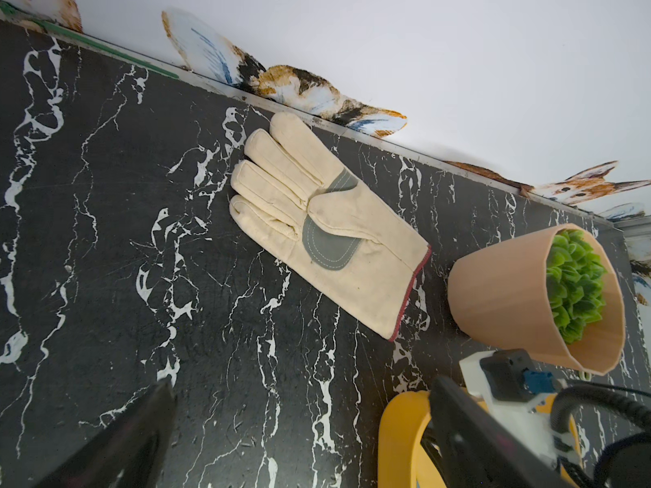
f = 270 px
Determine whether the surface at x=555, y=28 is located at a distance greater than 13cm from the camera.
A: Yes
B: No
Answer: A
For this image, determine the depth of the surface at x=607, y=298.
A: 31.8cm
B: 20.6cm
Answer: A
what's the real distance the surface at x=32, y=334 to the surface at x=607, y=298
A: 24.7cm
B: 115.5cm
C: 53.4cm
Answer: C
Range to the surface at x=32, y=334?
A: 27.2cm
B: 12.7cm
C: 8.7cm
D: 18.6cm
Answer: D
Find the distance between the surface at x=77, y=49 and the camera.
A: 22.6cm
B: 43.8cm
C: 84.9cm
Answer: A
